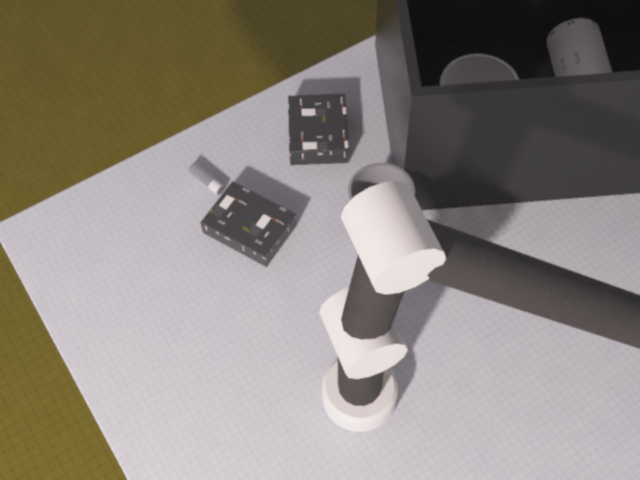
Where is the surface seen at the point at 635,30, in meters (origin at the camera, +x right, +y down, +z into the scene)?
(0.418, -0.277, 1.275)

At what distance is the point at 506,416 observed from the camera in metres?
1.019

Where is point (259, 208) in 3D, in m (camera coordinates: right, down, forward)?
(-0.070, -0.037, 1.121)

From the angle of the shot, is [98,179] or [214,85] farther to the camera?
[214,85]

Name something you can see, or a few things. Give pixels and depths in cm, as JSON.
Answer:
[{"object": "box", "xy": [249, 223], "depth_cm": 111.1}]

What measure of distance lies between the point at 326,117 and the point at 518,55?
279 mm

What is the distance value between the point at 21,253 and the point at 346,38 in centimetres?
130.9

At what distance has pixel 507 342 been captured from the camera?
1061 millimetres

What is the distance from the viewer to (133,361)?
41.60 inches

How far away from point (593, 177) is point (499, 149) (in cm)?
14.0

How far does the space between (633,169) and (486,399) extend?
32.0 centimetres

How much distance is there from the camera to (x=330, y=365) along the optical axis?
101.6 centimetres

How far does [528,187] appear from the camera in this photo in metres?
1.122

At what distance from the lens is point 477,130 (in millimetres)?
1014

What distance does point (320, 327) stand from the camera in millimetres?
1073

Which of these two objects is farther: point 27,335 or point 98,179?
point 27,335

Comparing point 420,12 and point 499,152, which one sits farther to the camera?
point 420,12

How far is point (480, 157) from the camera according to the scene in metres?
1.059
